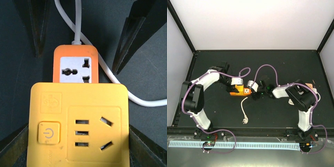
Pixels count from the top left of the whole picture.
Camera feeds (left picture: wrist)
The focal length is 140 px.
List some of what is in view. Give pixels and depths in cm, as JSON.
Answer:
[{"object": "yellow plug", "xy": [79, 121], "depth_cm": 8.1}]

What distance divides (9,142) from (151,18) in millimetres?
120

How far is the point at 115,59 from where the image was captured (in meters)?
0.145

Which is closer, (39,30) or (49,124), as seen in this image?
(49,124)

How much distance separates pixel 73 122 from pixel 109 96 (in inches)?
1.04

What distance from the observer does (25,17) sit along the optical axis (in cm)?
11.0

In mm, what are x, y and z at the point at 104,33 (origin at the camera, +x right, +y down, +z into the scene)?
(29, -67, 187)

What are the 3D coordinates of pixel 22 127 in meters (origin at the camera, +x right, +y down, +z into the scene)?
(-0.036, 0.026, 0.078)

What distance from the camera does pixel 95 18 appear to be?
0.624 feet

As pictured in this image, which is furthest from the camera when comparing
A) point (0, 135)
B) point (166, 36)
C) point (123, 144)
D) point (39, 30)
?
point (166, 36)

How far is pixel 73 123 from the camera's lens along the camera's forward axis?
0.261ft

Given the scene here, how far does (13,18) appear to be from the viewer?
0.190 meters

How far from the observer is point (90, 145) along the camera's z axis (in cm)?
7.8

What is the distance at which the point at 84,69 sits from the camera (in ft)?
0.487

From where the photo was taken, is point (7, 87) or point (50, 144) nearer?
point (50, 144)

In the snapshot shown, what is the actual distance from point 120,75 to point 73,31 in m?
0.086

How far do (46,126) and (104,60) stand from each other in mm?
127

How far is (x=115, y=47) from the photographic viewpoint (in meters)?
0.184
